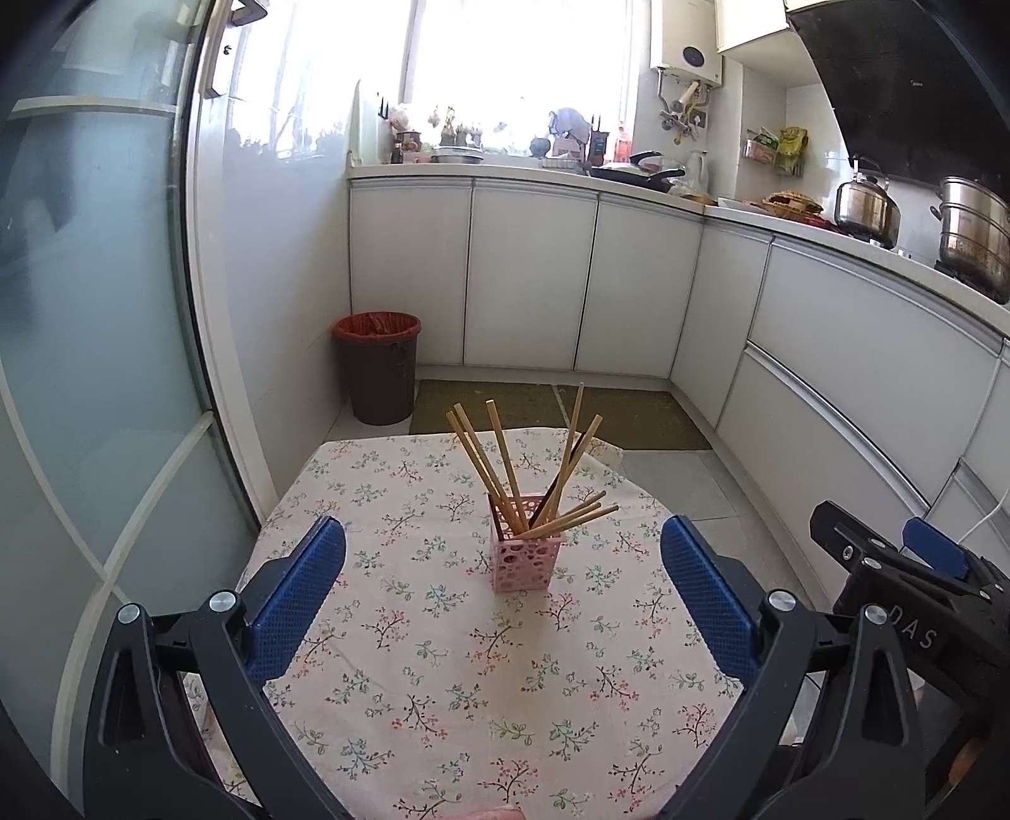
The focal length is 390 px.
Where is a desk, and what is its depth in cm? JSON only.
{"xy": [442, 682], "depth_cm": 32.8}
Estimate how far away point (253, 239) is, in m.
0.574
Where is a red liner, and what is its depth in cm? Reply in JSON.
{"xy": [378, 325], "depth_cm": 120.7}
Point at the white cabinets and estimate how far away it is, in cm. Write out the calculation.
Pixel: (531, 277)
Endpoints: (468, 271), (586, 281)
Span in pixels = √((586 - 468)² + (281 - 271)²) = 118 px
True span ≈ 39.5 cm
Depth = focal length · true span / span in pixels = 390 · 39.5 / 118 = 130.6 cm
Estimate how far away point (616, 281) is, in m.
1.248
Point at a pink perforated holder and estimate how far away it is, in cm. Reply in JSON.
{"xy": [526, 556], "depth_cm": 40.5}
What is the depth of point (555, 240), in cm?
116.9
